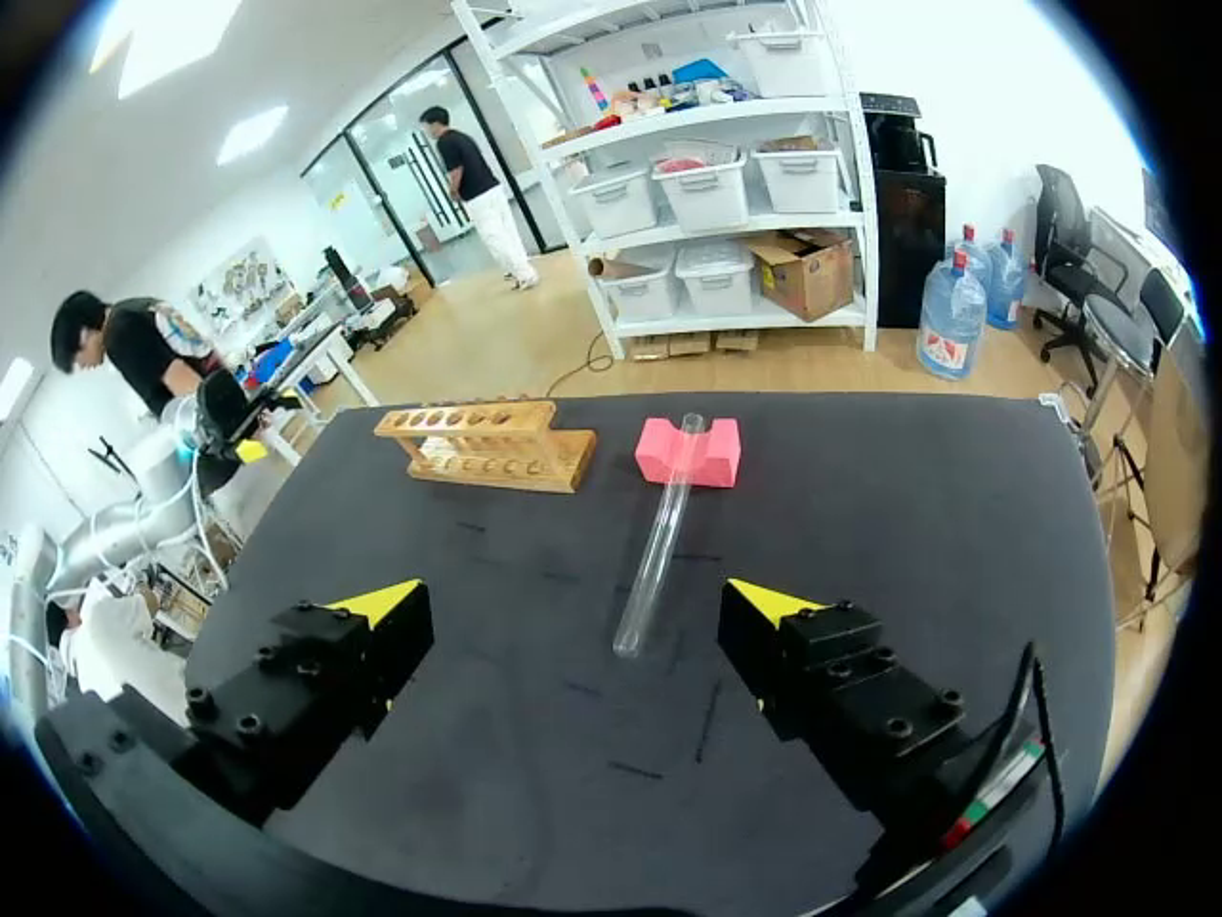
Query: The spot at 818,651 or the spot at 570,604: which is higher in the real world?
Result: spot at 818,651
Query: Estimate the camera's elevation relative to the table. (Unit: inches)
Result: 10.8
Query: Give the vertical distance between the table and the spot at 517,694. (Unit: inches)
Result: 0.0
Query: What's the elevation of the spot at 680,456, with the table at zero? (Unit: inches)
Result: 0.9
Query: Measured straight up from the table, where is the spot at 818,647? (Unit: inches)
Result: 7.6
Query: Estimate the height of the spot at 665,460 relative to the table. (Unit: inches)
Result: 1.1
